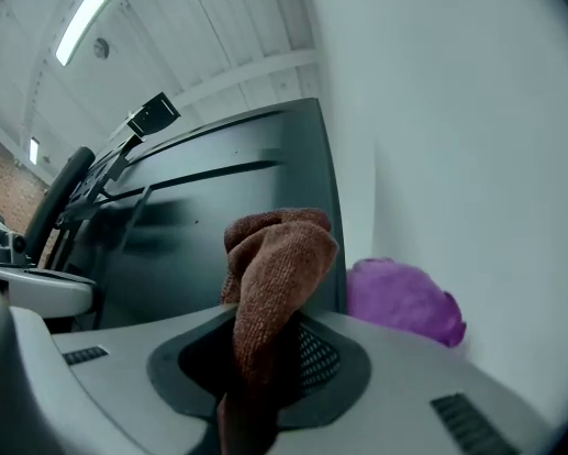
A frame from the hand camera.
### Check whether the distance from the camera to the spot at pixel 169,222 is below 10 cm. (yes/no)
no

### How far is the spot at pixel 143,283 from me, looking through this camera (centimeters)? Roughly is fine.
14 cm

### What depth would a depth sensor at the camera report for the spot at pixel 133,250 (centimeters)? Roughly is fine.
17 cm

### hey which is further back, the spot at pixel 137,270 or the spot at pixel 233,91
the spot at pixel 233,91

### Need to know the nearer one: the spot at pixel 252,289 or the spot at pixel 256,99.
the spot at pixel 252,289

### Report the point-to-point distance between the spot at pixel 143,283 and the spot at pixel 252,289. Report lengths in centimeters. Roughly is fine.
15 cm

